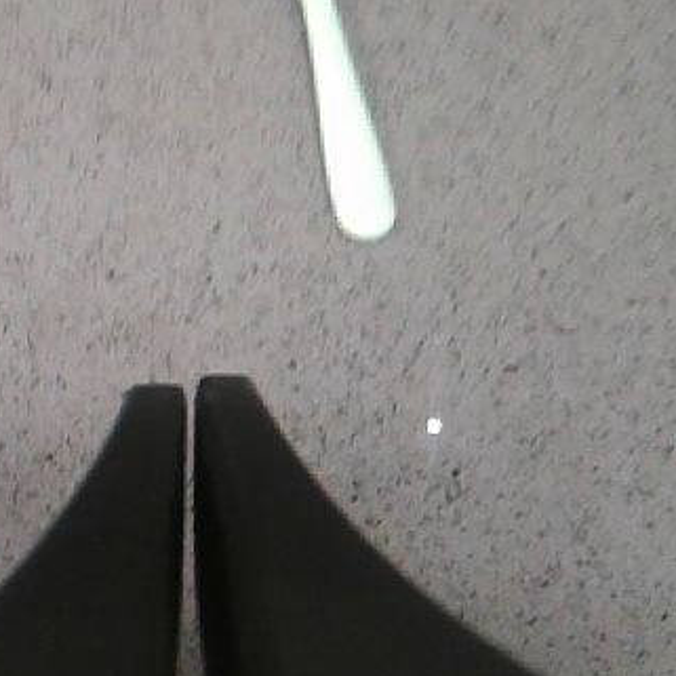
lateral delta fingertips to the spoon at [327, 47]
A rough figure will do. 6 cm right
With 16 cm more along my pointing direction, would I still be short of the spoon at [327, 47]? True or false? True
